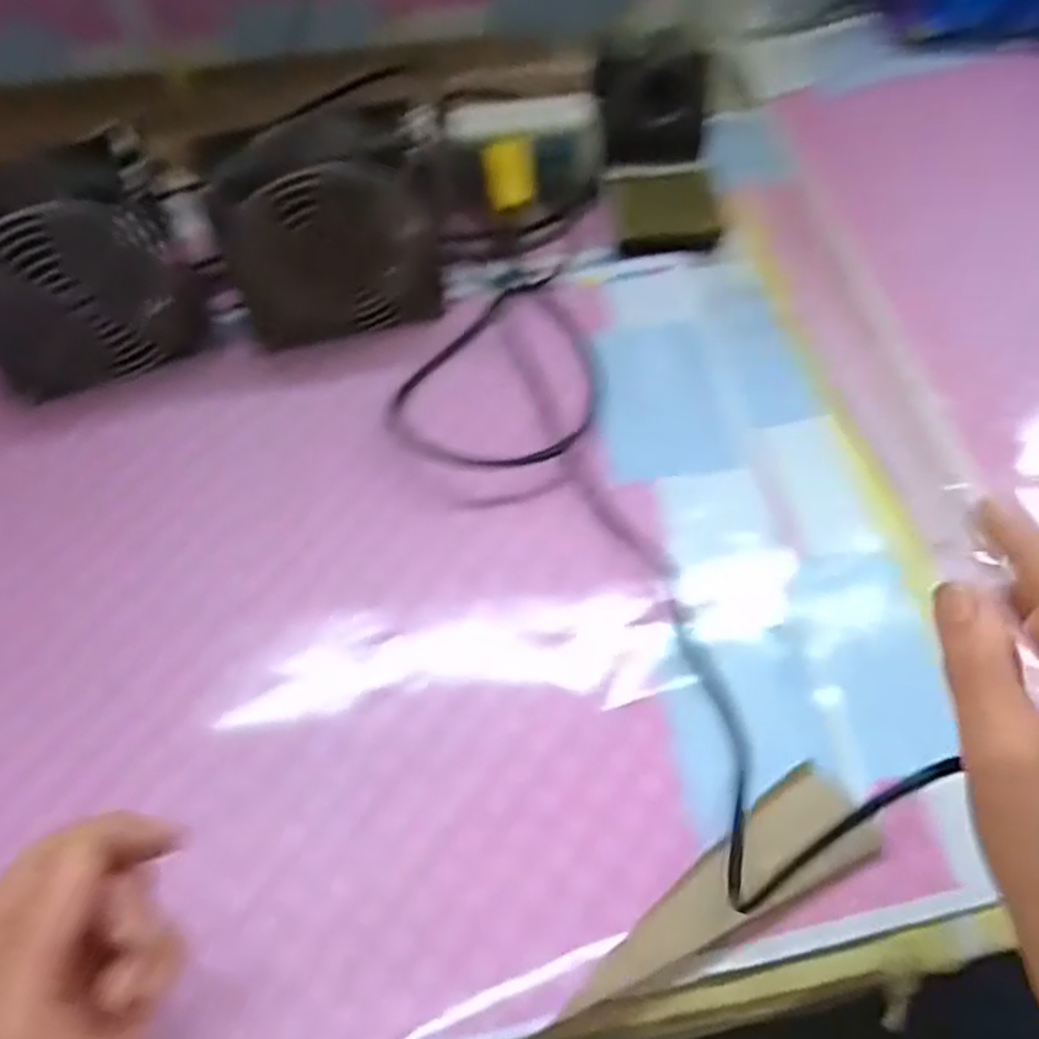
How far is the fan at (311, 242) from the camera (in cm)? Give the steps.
Edge pixels: (289, 121), (360, 333)
Physical size ≈ 12.3 cm
Size in pixels = √((360 − 289)² + (333 − 121)²) = 224 px
Focal length ≈ 840 px
Distance = focal length × physical size ÷ size in pixels = 840 × 12.3 ÷ 224 = 46.1 cm
